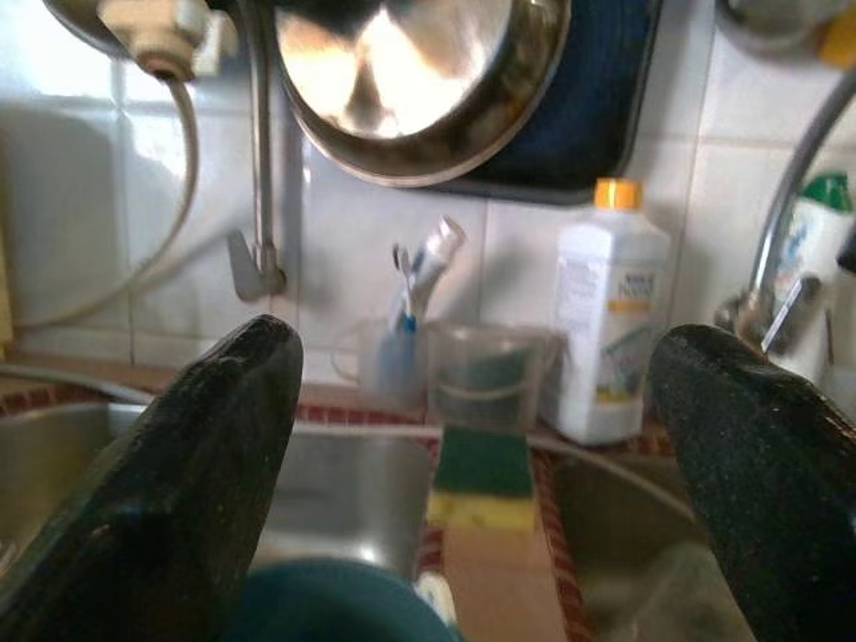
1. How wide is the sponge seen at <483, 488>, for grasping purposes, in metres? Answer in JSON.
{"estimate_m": 0.066}
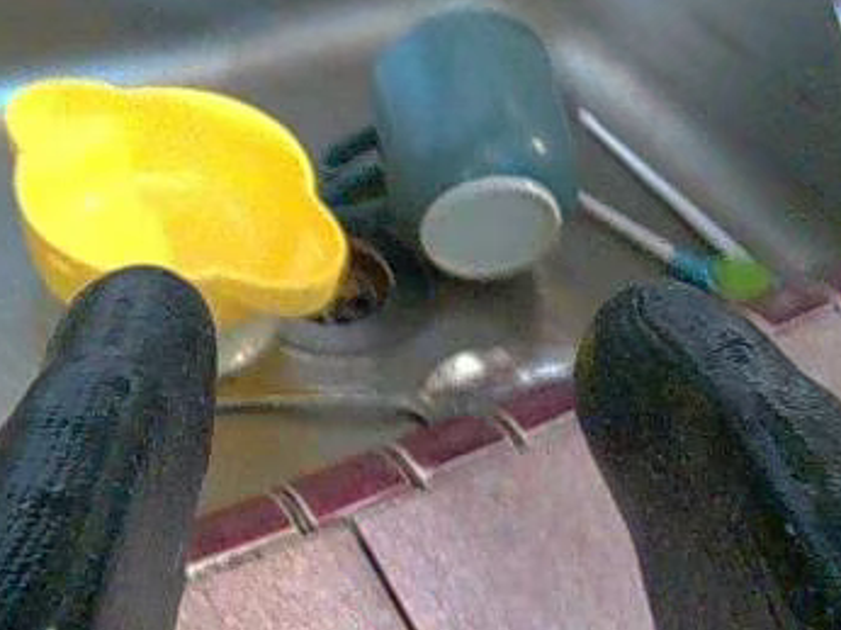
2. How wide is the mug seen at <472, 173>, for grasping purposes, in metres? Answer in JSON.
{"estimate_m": 0.100}
